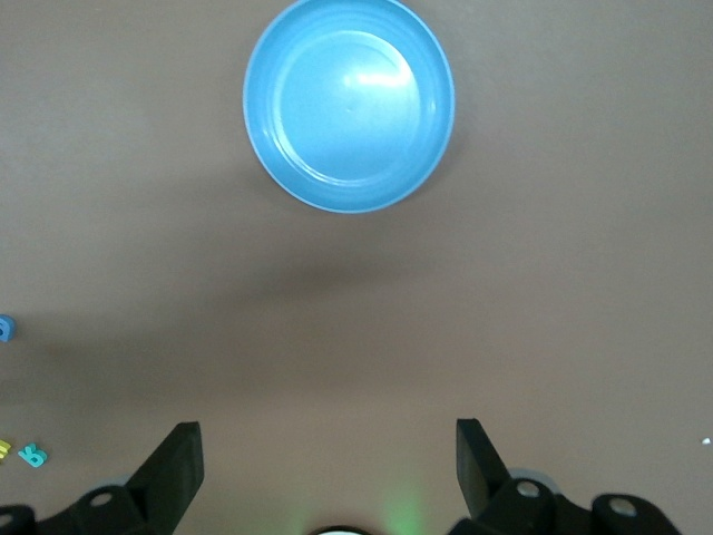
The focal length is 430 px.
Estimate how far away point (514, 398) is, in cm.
53.1
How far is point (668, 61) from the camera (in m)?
0.388
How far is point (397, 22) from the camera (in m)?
0.382
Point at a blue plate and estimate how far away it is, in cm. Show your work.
Location: (350, 91)
Endpoints: (244, 106), (453, 106)
Size in the image = 453 - 244 = 209 px
Physical size: about 19.6 cm
Distance = focal length * physical size / size in the image = 430 * 19.6 / 209 = 40.3 cm
